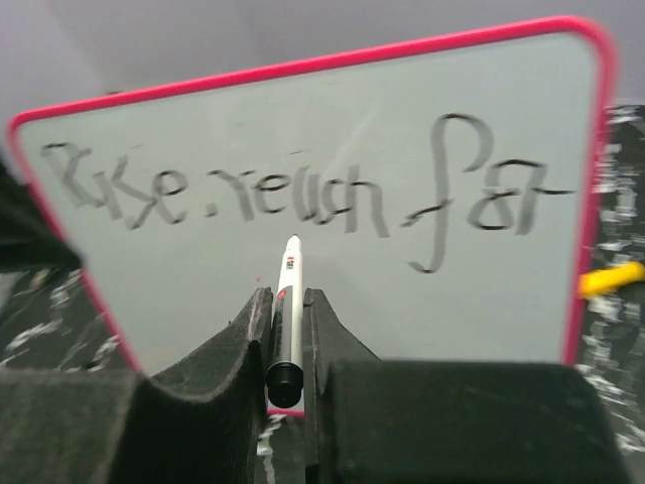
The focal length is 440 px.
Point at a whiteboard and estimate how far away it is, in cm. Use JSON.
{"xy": [404, 151], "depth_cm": 22.9}
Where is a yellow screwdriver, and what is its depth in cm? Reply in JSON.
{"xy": [601, 281], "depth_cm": 37.6}
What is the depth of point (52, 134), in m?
0.278
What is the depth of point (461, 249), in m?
0.251
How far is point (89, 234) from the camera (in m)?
0.315
